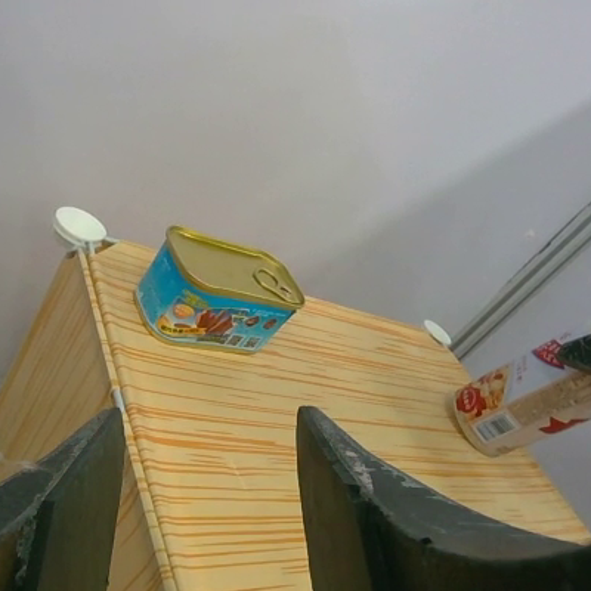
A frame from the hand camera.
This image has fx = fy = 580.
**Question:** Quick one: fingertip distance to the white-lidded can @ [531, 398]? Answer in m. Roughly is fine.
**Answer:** The white-lidded can @ [531, 398] lies roughly 0.36 metres from the fingertips.

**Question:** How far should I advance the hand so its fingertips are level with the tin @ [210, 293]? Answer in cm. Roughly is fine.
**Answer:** In the gripper's forward direction, the gap from the tips to the tin @ [210, 293] measures 15 centimetres.

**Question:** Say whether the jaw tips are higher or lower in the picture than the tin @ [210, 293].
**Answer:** The jaw tips are lower in the picture.

